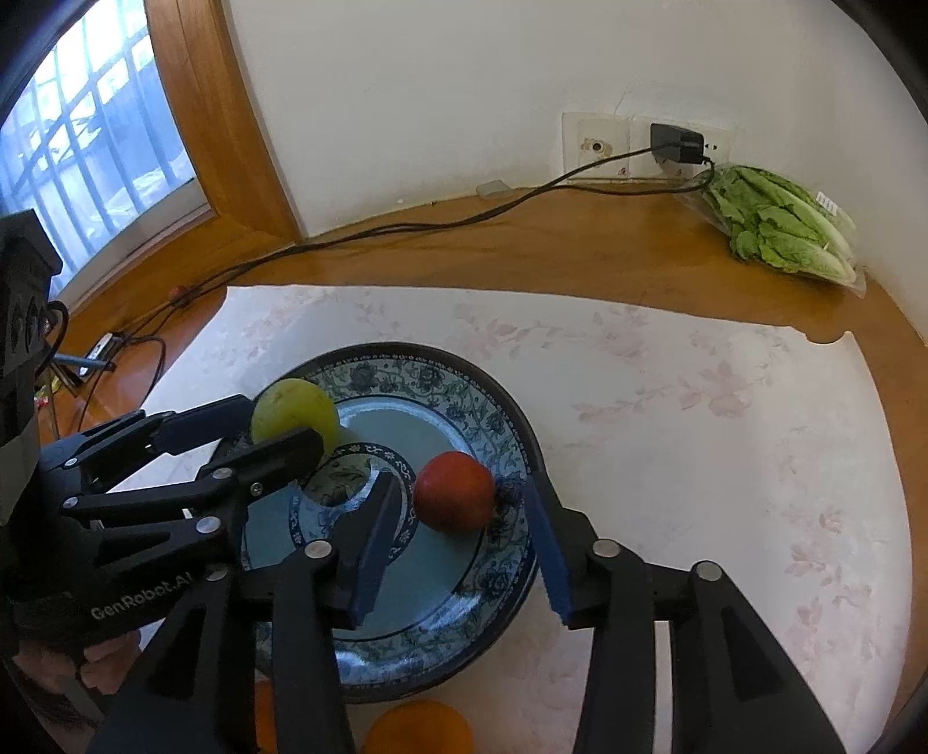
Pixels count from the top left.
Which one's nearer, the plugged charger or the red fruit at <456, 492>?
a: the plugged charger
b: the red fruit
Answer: b
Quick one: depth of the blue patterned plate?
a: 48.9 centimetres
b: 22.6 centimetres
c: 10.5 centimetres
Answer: c
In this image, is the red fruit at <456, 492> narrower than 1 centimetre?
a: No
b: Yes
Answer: a
